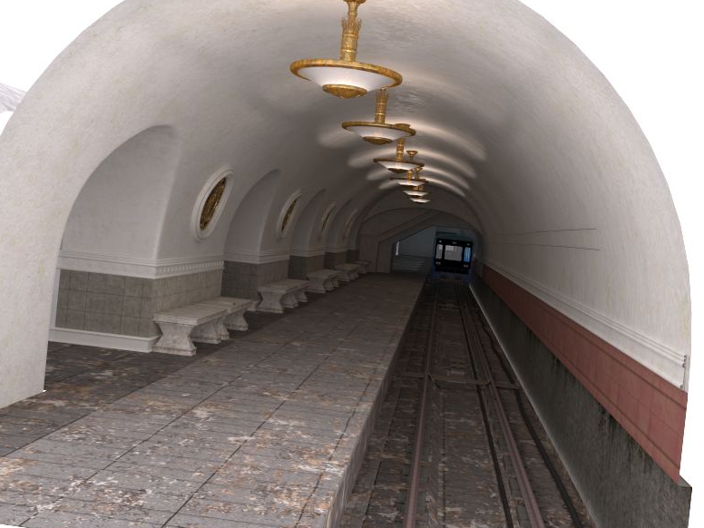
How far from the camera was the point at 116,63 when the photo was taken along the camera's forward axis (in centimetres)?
701

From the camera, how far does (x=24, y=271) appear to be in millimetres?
7376

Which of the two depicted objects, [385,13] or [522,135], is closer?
[385,13]

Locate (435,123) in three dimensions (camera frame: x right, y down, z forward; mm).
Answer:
(1514, -2557, 14583)

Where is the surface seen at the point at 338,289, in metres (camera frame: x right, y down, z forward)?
(-0.40, 0.78, 24.45)

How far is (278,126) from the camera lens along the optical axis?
12.5 meters

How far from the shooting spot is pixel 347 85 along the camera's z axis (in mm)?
6955

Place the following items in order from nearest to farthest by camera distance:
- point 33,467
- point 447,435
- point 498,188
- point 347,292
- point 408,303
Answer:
point 33,467, point 447,435, point 498,188, point 408,303, point 347,292

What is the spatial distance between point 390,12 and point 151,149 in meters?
3.83

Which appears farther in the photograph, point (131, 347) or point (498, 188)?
point (498, 188)

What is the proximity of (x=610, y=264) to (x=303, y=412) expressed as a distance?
3572 millimetres

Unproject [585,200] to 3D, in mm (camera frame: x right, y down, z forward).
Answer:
(2639, -712, 9009)

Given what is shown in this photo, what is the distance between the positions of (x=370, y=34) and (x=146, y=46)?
2.60m

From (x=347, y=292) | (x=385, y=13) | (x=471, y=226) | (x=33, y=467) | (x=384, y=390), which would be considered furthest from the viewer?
(x=471, y=226)

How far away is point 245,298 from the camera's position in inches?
657

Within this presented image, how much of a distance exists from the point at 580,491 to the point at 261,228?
8.95 m

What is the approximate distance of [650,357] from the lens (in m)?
6.81

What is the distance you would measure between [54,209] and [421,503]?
4.79 metres

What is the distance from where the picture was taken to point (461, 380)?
16.2 meters

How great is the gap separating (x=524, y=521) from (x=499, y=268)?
56.2 feet

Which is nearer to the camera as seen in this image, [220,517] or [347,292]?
[220,517]

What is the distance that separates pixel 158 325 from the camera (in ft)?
36.2

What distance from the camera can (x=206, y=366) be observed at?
33.2 feet
